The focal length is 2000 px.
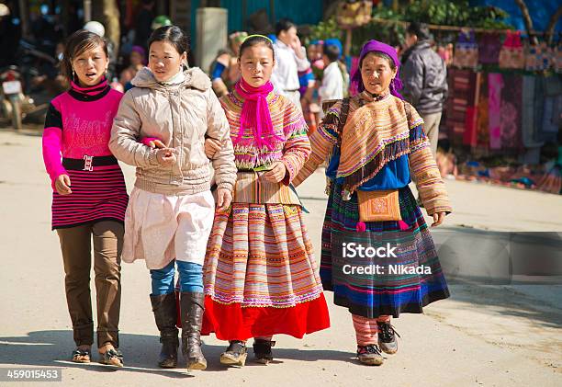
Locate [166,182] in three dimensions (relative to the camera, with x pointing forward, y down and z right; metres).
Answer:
(9.74, -0.05, -0.56)

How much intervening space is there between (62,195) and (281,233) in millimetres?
1129

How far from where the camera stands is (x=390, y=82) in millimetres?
10812

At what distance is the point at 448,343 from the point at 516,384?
4.54 feet

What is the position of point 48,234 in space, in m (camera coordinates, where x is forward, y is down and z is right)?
(16.12, 0.33, -1.88)

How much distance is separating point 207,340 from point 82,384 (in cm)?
201

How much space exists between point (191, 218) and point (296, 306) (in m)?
0.81

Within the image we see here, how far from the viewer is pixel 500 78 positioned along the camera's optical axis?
27.1 metres

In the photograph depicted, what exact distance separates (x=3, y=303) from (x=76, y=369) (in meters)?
2.53

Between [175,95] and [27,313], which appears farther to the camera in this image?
[27,313]

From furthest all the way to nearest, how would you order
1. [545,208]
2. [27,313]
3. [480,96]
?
[480,96], [545,208], [27,313]

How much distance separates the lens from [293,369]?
33.5 feet

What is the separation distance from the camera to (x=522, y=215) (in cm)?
2067

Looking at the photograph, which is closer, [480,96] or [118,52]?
[480,96]

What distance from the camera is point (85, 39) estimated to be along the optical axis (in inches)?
390

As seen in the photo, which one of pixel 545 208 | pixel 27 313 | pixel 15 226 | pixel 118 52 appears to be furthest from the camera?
pixel 118 52

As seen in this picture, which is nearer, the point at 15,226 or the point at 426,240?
the point at 426,240

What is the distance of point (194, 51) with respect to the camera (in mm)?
38719

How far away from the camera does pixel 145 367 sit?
9.99 metres

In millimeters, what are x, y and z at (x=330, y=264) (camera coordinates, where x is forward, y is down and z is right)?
(10812, 383, 266)

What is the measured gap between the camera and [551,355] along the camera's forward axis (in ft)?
37.1

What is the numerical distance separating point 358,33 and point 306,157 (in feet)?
65.2

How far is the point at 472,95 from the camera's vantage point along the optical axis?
27453 millimetres
